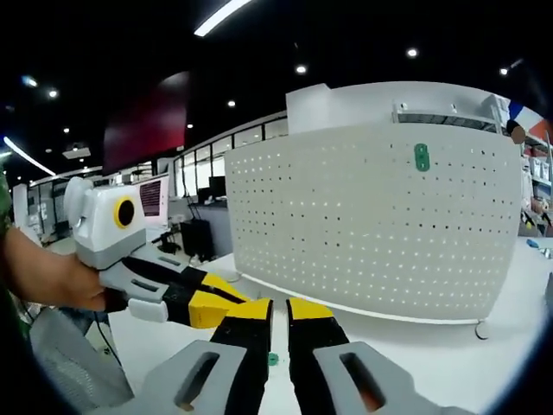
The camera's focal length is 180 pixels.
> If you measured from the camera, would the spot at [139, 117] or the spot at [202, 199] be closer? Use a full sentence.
Looking at the spot at [139, 117] and the spot at [202, 199], what sits nearer the lens is the spot at [139, 117].
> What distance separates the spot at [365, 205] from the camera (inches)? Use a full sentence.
By my estimate, the spot at [365, 205] is 11.6 in from the camera.
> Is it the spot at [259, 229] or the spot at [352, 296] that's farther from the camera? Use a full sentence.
Comparing the spot at [352, 296] and the spot at [259, 229], the more distant object is the spot at [259, 229].
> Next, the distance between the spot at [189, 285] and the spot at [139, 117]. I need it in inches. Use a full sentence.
The distance separating the spot at [189, 285] and the spot at [139, 117] is roughly 31.8 in.
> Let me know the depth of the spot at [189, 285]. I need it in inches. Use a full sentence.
The scene depth at the spot at [189, 285] is 5.4 in.
